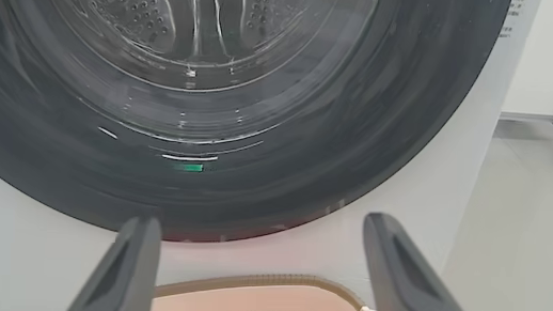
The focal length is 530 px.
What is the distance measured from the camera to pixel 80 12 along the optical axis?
0.356 m

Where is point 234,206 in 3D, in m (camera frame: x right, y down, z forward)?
(-0.033, 0.040, 0.408)

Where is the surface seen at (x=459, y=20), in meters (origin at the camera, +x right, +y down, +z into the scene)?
(0.118, -0.087, 0.342)

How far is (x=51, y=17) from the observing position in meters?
0.344

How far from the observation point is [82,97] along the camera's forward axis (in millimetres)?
367

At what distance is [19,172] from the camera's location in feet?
1.143

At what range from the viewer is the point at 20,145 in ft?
1.122

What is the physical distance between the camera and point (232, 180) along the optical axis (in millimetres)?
402

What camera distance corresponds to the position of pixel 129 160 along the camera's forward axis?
0.382 meters

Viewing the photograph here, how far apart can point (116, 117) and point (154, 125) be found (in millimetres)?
28

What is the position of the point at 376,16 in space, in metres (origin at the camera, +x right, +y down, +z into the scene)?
(0.070, -0.097, 0.369)

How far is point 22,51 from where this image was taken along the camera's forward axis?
33.5 centimetres

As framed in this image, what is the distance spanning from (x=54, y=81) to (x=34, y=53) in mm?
23

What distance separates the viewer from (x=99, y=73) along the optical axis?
0.374m
